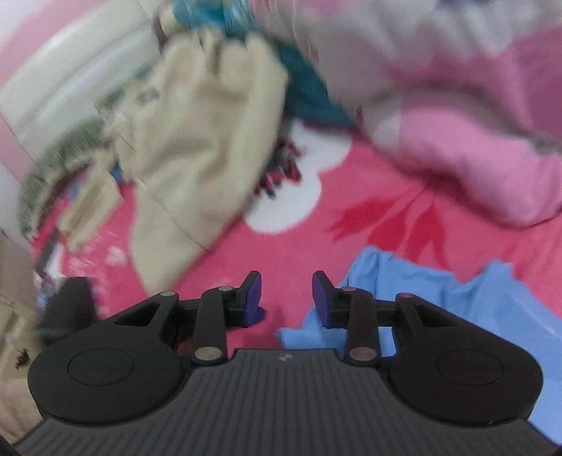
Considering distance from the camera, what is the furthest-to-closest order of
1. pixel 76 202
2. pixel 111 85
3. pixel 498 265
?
pixel 111 85, pixel 76 202, pixel 498 265

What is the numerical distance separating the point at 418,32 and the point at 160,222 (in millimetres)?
345

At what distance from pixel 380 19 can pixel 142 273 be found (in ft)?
1.245

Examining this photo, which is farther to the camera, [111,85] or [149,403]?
[111,85]

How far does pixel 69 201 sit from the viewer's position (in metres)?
0.453

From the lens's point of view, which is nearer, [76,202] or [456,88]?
[456,88]

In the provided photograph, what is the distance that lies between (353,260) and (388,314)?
0.178 metres

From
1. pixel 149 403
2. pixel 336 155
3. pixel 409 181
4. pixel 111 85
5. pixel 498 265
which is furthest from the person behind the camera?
pixel 111 85

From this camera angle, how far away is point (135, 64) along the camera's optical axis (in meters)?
0.749

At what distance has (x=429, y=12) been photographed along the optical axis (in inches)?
5.51

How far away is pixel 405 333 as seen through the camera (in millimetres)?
65

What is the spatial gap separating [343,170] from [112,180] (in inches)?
17.17

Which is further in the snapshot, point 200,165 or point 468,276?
point 200,165

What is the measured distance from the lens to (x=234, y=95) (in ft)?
1.063

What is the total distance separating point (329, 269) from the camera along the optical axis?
26.0 cm

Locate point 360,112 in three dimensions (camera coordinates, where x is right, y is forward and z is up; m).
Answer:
(0.086, 0.277, 0.118)

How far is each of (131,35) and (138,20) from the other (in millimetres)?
63

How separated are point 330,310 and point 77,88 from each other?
3.467 feet

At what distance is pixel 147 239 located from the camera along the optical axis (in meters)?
0.306

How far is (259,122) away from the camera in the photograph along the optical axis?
0.312 meters

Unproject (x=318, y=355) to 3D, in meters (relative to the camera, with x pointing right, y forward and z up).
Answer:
(0.008, 0.055, -0.033)

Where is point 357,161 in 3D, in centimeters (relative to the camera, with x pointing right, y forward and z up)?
(9.1, 32.2, 6.7)

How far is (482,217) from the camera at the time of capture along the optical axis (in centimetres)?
22.7
